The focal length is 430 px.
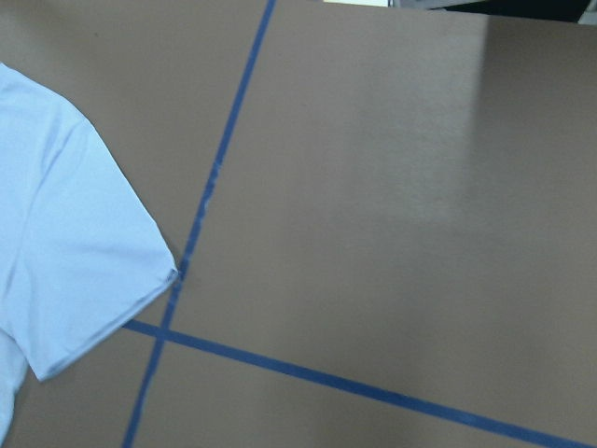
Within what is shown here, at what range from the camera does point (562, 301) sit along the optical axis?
0.369m

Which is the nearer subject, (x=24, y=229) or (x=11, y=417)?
(x=11, y=417)

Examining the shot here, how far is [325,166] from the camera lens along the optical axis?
44.2cm

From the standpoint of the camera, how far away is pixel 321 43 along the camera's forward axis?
0.488 metres

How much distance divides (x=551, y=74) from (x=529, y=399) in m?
0.312

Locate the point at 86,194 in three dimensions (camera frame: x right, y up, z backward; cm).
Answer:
(-23.6, 3.1, -47.7)

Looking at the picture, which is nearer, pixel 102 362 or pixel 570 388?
pixel 570 388

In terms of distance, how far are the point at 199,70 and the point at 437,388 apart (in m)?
0.419

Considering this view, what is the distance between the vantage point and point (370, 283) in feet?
1.310

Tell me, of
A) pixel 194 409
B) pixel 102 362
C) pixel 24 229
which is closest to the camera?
pixel 194 409

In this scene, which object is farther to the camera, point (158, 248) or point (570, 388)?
point (158, 248)

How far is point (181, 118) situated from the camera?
1.601 feet

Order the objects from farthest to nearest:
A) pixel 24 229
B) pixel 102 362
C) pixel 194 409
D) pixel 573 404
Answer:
pixel 24 229 → pixel 102 362 → pixel 194 409 → pixel 573 404

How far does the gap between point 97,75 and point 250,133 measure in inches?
8.63

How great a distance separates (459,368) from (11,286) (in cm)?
44.7

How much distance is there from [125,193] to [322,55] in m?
0.265

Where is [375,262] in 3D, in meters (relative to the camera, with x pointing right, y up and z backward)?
(0.071, -0.038, -0.404)

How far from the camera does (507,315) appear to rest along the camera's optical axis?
1.222 ft

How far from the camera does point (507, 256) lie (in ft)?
1.270

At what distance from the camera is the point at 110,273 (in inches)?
17.47

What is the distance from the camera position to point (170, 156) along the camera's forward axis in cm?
47.5

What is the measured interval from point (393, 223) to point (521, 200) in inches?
4.70

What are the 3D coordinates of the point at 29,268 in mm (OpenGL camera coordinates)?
(-287, -49, -458)
